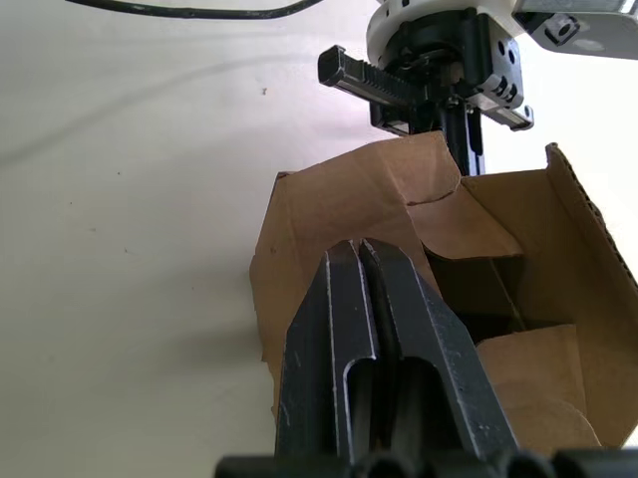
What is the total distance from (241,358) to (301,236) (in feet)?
0.205

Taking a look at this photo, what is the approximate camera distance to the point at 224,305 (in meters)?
0.159

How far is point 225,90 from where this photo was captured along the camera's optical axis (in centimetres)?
21.7

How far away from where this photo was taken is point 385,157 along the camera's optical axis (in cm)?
12.2

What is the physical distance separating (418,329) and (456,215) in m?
0.070

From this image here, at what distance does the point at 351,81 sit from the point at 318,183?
4.9cm

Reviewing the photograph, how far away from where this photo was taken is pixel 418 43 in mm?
163

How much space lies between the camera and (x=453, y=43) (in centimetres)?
15.8

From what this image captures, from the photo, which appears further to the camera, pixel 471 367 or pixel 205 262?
pixel 205 262

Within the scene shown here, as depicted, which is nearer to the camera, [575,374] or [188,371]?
[575,374]

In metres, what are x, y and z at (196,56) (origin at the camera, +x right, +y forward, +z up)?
(-0.073, 0.224, 0.108)

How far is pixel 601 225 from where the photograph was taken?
0.098m

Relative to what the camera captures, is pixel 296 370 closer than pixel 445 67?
Yes

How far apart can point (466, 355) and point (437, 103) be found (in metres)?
0.136

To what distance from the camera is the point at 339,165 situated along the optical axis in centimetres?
12.4

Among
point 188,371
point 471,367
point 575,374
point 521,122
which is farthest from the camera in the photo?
point 521,122

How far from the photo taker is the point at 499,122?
190 millimetres

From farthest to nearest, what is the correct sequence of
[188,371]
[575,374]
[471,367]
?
[188,371] > [575,374] > [471,367]

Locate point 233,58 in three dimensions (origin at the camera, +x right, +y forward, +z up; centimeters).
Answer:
(-5.3, 23.0, 10.9)

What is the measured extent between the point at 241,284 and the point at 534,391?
0.112m

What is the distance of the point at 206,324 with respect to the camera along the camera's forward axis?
0.153 metres

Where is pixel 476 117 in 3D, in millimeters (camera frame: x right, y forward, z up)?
(68, 172, 55)

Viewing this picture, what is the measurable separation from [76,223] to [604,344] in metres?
0.191
